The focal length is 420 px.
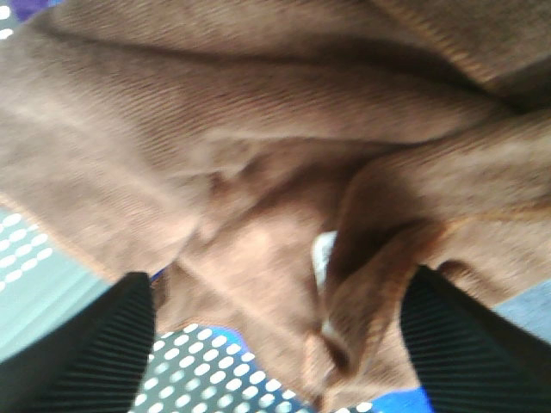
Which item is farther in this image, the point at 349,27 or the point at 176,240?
the point at 176,240

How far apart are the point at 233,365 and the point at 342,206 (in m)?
0.155

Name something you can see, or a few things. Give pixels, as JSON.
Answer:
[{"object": "small white label", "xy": [323, 259]}, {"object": "towel", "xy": [259, 155]}]

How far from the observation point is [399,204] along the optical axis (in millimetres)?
129

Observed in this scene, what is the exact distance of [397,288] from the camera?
0.381ft

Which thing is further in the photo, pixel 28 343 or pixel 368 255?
pixel 28 343

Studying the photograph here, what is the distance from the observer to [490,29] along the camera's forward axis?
108mm

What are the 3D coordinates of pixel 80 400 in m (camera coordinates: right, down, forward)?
(-0.033, 0.037, 0.074)

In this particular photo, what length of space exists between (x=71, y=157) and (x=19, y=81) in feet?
0.110

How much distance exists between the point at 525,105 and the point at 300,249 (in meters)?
0.083

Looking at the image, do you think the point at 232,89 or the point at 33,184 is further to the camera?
the point at 33,184

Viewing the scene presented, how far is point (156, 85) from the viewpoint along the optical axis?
12.7 centimetres

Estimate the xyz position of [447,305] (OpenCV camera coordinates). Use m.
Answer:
(0.038, 0.026, 0.094)

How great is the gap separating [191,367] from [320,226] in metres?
0.149

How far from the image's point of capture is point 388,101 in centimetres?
11.8

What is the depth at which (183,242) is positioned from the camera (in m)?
0.176

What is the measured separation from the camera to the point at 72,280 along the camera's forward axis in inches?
10.57

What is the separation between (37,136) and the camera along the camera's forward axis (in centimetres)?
15.7
